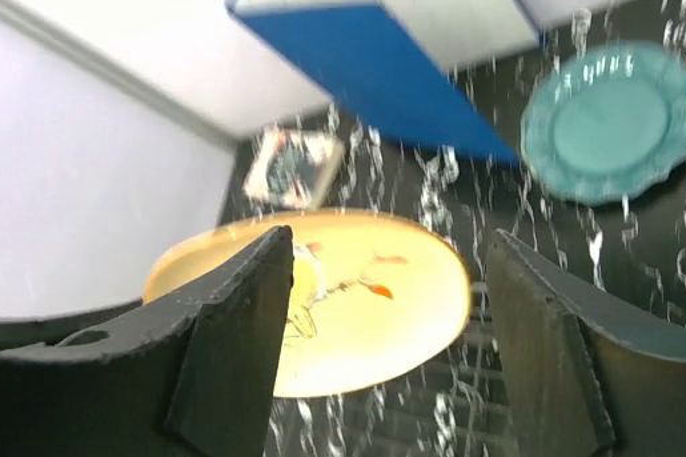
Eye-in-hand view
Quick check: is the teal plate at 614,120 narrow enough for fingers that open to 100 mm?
no
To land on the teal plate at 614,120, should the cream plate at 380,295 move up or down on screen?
up
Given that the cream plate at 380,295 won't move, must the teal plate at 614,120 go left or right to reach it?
left
